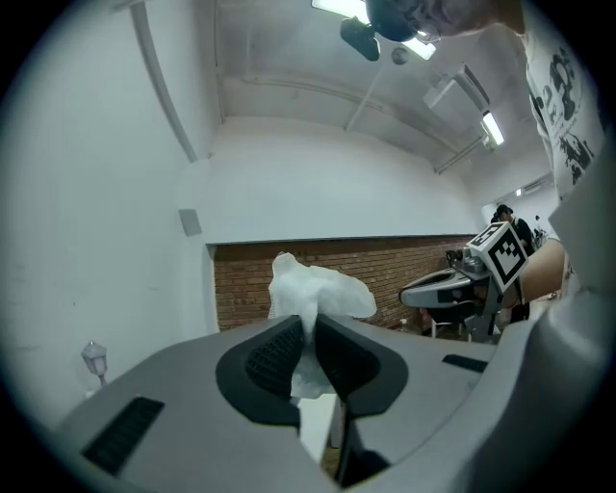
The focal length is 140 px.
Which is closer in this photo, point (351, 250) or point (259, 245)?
point (259, 245)

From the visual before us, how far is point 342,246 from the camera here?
1.767m

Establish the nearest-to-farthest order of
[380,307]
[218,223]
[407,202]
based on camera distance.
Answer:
[218,223] < [380,307] < [407,202]

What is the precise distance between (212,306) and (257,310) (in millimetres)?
458

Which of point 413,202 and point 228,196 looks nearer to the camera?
point 228,196

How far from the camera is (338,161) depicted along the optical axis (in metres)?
1.860

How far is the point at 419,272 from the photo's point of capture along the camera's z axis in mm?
1992

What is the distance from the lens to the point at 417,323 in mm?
1801

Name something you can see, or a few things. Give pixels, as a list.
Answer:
- wad (314,291)

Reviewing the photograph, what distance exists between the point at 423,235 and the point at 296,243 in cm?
205.6

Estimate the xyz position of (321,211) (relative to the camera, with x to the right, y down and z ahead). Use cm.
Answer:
(15.4, -39.7, 162.5)

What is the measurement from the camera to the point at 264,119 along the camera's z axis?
174.1cm

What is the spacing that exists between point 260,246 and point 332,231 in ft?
2.664

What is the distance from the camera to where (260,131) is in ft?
5.501

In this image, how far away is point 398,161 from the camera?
7.390 ft

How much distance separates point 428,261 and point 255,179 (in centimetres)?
291.7

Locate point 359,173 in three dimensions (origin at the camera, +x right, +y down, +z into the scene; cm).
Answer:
(73.2, -104.0, 190.4)

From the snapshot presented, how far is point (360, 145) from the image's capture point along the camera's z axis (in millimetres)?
2069
